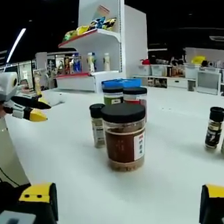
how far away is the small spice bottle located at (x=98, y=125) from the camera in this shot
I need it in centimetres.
35 centimetres
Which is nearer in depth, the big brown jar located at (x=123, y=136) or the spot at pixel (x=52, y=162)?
the big brown jar located at (x=123, y=136)
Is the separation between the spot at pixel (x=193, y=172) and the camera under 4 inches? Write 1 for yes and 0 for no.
0
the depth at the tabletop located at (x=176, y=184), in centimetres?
21 centimetres
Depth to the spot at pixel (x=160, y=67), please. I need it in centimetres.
256 centimetres
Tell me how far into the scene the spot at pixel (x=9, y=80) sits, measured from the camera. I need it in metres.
0.30 metres
